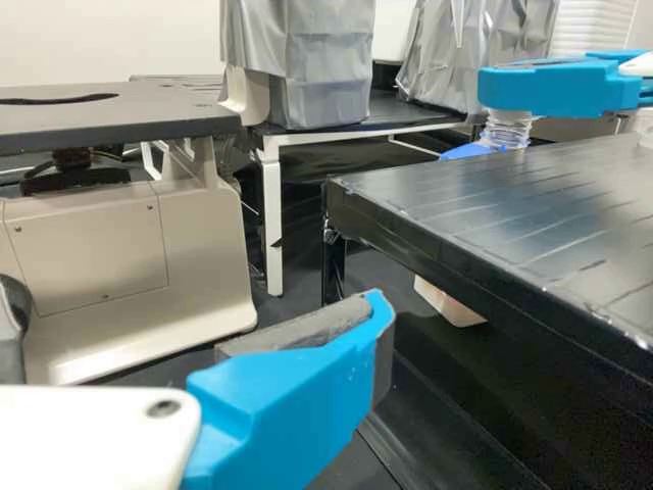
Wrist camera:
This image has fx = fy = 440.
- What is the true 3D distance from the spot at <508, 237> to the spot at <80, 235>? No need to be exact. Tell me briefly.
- About 27 cm apart.
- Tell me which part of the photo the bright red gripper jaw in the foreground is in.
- Bottom centre, but it's blue, not red.
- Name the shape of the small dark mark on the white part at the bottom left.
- Round, roughly oval.
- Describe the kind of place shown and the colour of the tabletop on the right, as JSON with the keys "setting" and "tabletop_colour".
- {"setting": "indoor room", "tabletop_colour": "black"}
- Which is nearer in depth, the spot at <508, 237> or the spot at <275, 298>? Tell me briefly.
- The spot at <508, 237>, I think.
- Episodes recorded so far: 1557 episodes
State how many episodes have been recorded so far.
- So far, 1557 episodes have been recorded.
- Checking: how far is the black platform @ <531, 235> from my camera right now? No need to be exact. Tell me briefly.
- Estimated at 20 cm.
